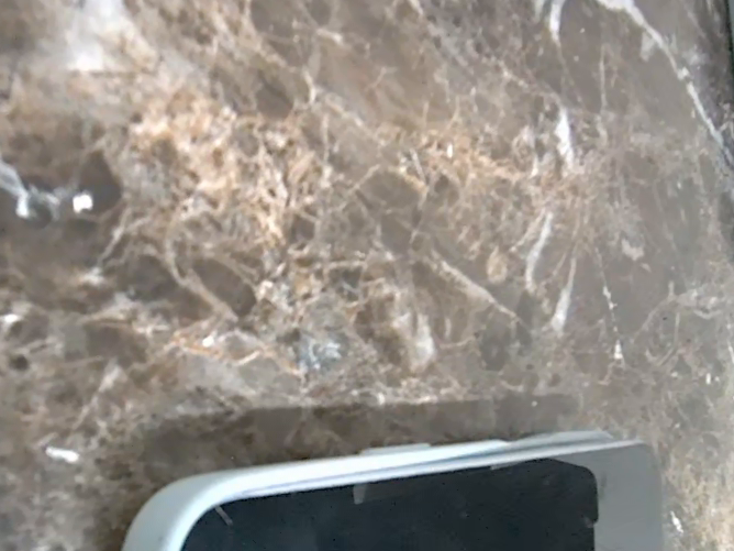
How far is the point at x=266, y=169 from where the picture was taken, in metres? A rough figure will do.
About 0.13 metres

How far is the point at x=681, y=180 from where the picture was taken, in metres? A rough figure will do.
About 0.29 metres

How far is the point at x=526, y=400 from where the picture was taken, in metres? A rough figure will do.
About 0.19 metres

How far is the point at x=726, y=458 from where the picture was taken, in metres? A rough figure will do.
About 0.30 metres

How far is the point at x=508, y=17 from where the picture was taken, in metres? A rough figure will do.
About 0.21 metres

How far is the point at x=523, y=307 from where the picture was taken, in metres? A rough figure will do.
About 0.19 metres

